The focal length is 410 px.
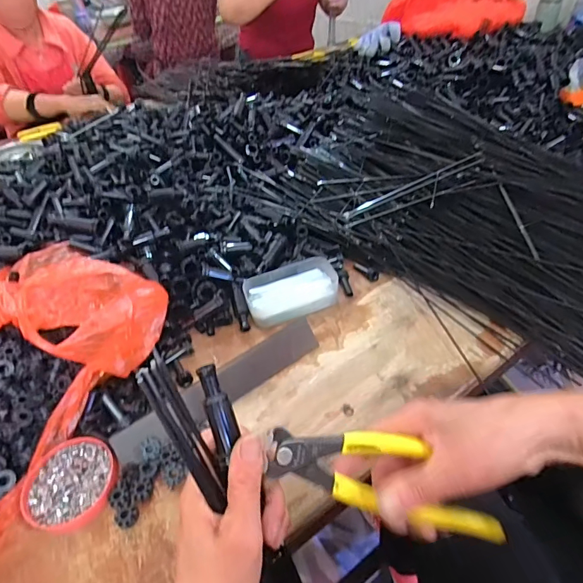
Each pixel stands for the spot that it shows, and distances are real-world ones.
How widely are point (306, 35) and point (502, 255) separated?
1.573 m

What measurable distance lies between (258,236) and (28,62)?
3.873ft

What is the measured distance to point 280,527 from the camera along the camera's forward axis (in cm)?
27.6

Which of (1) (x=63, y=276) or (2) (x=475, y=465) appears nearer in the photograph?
(2) (x=475, y=465)

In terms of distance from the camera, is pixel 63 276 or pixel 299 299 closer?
pixel 63 276

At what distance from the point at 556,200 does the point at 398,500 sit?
1.559 feet

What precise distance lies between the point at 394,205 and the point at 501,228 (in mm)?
148

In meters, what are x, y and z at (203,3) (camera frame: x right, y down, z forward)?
(-0.404, -1.330, 1.908)

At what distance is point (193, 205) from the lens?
626mm

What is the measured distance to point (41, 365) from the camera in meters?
0.444

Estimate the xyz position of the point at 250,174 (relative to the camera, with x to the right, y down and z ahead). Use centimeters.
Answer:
(-7.1, -20.4, 72.0)

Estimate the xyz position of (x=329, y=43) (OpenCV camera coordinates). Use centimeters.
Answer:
(14.2, -91.7, 153.1)

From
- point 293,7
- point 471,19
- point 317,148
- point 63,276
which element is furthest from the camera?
point 293,7

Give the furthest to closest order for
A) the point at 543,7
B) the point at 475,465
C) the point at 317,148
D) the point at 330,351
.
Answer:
the point at 543,7, the point at 317,148, the point at 330,351, the point at 475,465

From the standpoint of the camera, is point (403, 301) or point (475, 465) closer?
point (475, 465)

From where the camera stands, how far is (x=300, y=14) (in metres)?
1.645

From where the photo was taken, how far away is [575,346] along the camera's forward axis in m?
0.436

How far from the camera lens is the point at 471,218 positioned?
0.555m

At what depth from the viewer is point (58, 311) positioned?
439mm

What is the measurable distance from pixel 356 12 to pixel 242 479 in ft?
8.168

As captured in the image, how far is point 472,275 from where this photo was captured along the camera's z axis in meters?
0.523

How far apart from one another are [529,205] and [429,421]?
15.52 inches

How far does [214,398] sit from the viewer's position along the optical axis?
0.271 m
